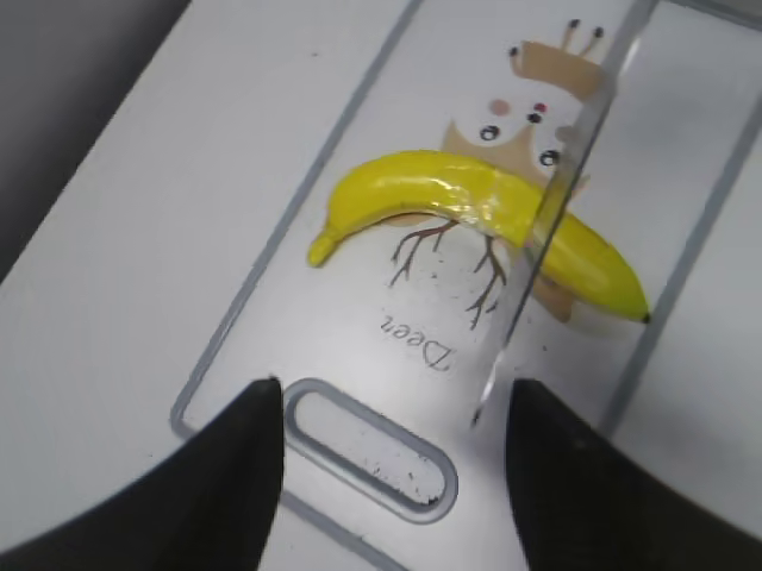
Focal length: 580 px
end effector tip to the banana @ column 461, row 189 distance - 21 cm.
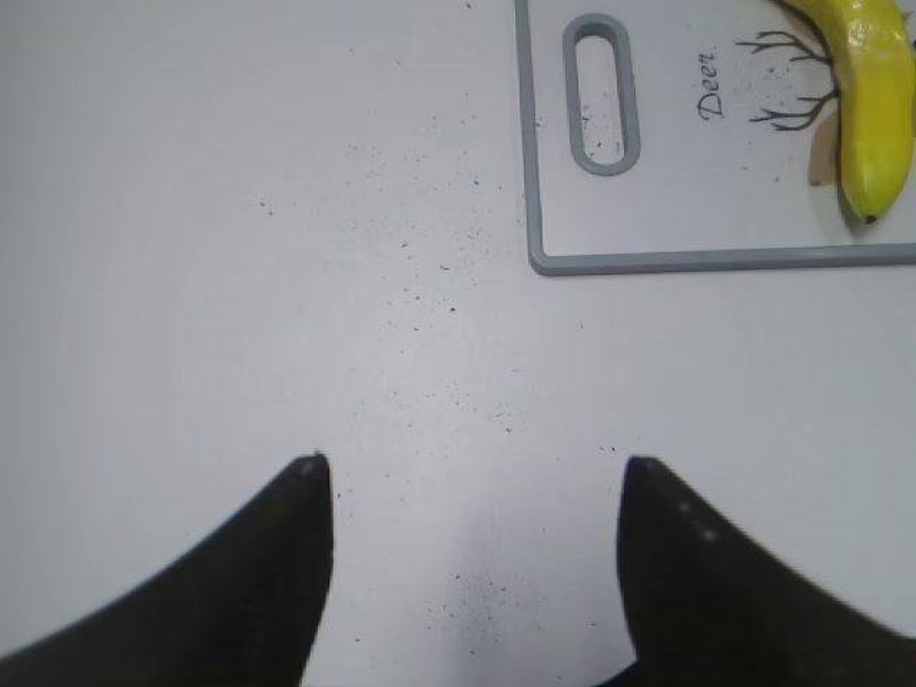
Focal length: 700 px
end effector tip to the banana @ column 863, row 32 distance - 40 cm.
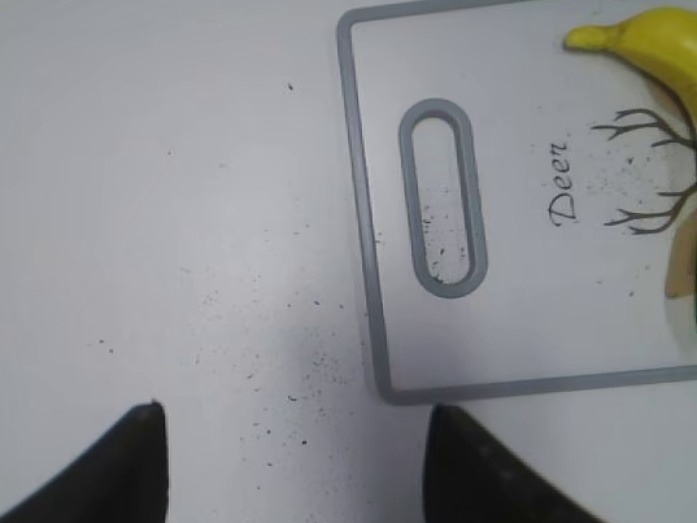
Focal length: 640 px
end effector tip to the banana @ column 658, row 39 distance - 32 cm.
